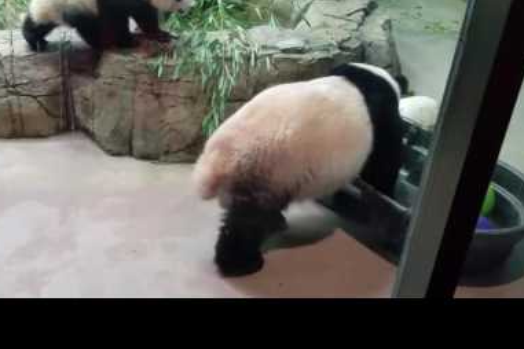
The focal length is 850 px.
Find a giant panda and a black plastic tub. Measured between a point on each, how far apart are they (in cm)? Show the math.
Giant panda: at (297, 154), depth: about 467.8 cm
Black plastic tub: at (484, 243), depth: about 471.6 cm
Difference in the image plane: about 115.0 cm
Depth difference = 471.6 - 467.8 = 3.8 cm
Total distance = sqrt(difference in the image plane^2 + depth difference^2) = sqrt(115.0^2 + 3.8^2) = 115.1 cm
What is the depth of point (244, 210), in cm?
473.5
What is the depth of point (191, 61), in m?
4.949
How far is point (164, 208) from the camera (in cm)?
499.5
